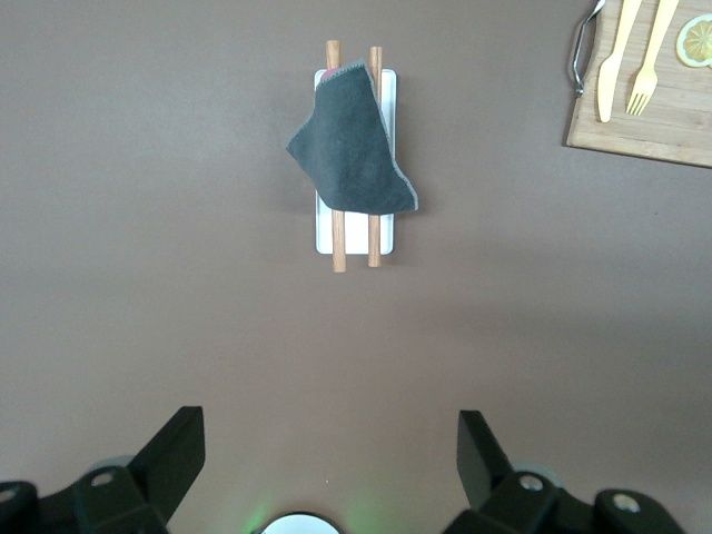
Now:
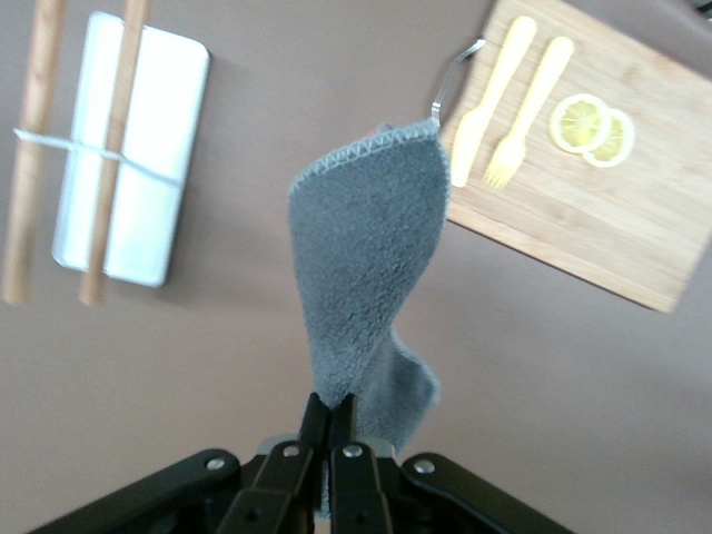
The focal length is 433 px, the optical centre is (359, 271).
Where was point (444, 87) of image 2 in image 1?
[576, 47]
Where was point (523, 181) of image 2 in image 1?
[660, 102]
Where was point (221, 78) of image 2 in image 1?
[407, 90]
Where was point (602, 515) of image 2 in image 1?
out of view
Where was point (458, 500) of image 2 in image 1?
on the gripper
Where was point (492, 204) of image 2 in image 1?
[636, 128]
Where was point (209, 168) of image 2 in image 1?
[411, 158]
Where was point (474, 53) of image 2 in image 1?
[598, 12]
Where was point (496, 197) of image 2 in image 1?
[639, 121]
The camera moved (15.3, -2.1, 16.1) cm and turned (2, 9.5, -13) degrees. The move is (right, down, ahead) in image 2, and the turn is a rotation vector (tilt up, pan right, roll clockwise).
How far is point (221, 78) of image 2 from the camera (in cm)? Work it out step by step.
Match in image 1: (407, 90)
Lens distortion: small
With the camera's turn undone = (407, 90) rotated by (-2, -9.5, 13) degrees = (372, 116)
Parallax in x = 372 - 221 = 151 px
Pixels from centre = 372 - 359 = 13 px
Depth = (focal length * move right - pixels from centre * move ahead) / parallax = (433 * 15.3 - 13 * 16.1) / 151 = (6624.9 - 209.3) / 151 = 6415.6 / 151 = 42.5 cm
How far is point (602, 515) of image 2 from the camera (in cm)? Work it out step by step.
Match in image 1: out of view, so can't triangulate
Depth ≈ 54.7 cm
